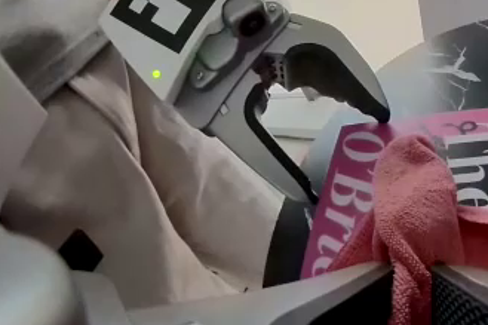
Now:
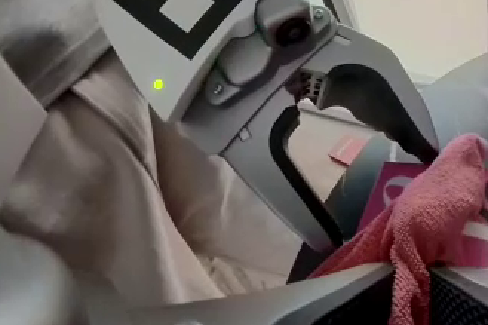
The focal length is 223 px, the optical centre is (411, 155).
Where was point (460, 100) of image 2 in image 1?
[399, 81]
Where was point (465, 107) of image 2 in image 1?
[403, 85]
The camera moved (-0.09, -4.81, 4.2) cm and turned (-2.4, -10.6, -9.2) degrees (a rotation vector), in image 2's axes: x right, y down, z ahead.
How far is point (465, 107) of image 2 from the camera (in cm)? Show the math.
Match in image 1: (403, 85)
Lens distortion: small
Corrected for the turn = (403, 85) rotated by (2.4, 10.6, 9.2) degrees = (457, 76)
Disparity in y = 76 − 107 = -31 px
Pixels from centre = 76 − 155 = -79 px
Depth = (focal length × move down − pixels from centre × move ahead) ÷ disparity = (223 × (-4.81) − (-79) × 4.2) ÷ (-31) = (-1072.63 − (-331.8)) ÷ (-31) = -740.83 ÷ (-31) = 23.9 cm
